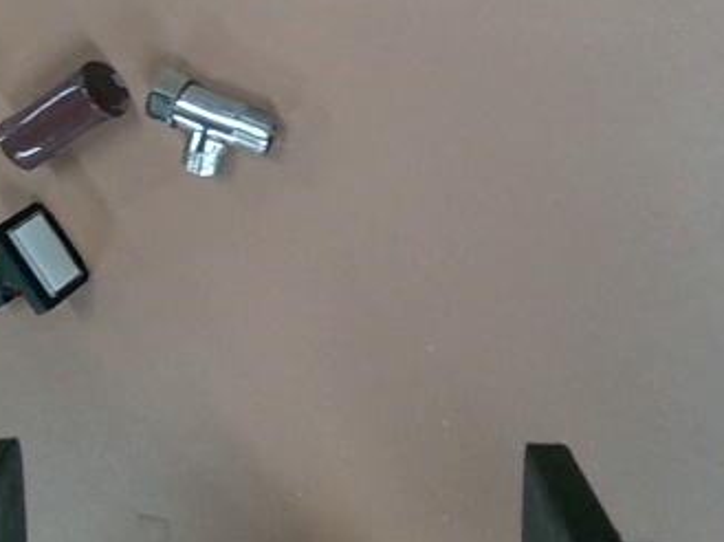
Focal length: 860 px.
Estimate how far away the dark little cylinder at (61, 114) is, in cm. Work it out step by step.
Actual size: about 6.8 cm
Edges: (2, 151), (120, 78)
Apparent size = sqrt((120 - 2)^2 + (151 - 78)^2) = 139 px
Depth = focal length * actual size / apparent size = 860 * 6.8 / 139 = 42.1 cm
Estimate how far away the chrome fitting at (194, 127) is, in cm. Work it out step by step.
Actual size: about 5.6 cm
Edges: (143, 105), (256, 153)
Apparent size = sqrt((256 - 143)^2 + (153 - 105)^2) = 123 px
Depth = focal length * actual size / apparent size = 860 * 5.6 / 123 = 39.2 cm
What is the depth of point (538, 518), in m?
0.138
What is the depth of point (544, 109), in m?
0.357
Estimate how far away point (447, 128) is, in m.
0.372
